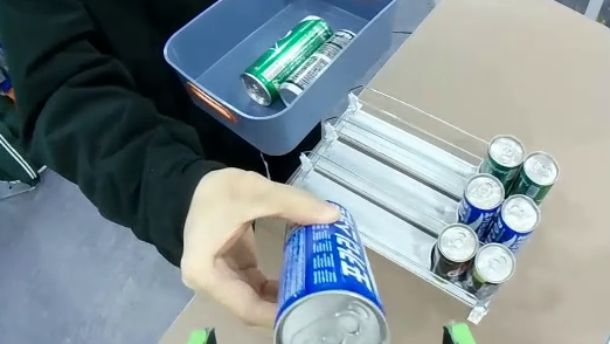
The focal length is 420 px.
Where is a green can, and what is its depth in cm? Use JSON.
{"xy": [263, 77], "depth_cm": 47.4}
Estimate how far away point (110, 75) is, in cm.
41.5
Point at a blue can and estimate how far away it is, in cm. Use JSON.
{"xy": [518, 218], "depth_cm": 49.6}
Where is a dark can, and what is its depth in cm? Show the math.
Location: (458, 243)
Edge pixels: (436, 243), (471, 259)
Apparent size = √((471 - 436)² + (259 - 243)²) = 38 px
True size ≈ 5.0 cm
Distance from the camera = focal length · true size / apparent size = 420 · 5.0 / 38 = 55.3 cm
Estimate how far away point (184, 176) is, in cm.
31.8
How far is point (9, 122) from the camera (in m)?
1.58
